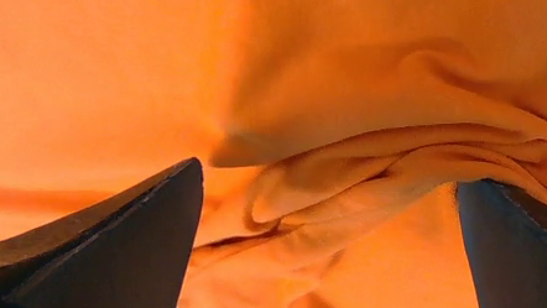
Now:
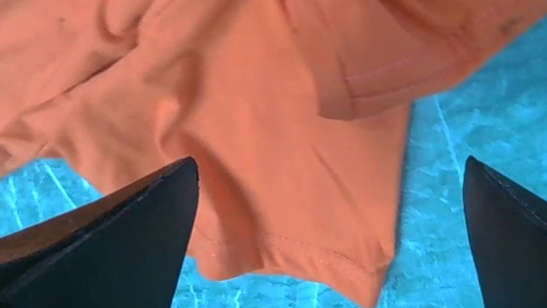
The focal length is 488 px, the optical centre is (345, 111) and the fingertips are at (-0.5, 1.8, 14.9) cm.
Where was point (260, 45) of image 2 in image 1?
[418, 238]
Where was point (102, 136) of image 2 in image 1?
[223, 299]
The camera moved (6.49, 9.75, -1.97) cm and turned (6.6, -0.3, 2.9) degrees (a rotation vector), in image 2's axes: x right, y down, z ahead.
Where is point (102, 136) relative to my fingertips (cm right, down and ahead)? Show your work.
Same point in image 1: (223, 299)
Lens distortion: small
Corrected for the turn = (223, 299) rotated by (-6.6, 0.3, -2.9) degrees = (231, 373)
Parallax in y = 373 - 136 = 237 px
Pixels from centre = 373 - 111 = 262 px
Depth = (focal length * move down - pixels from centre * move ahead) / parallax = (488 * 9.75 - 262 * (-1.97)) / 237 = (4758 - (-516.14)) / 237 = 5274.14 / 237 = 22.3 cm
Right of the camera = (x - centre x) * depth / focal length = (102 - 345) * 22.3 / 488 = -11.1 cm
Down from the camera = (y - centre y) * depth / focal length = (136 - 111) * 22.3 / 488 = 1.1 cm
From the fingertips = (right, down, depth) - fingertips = (-11.1, 1.1, 22.3) - (-0.5, 1.8, 14.9) = (-10.6, -0.7, 7.4) cm
Between the fingers? no
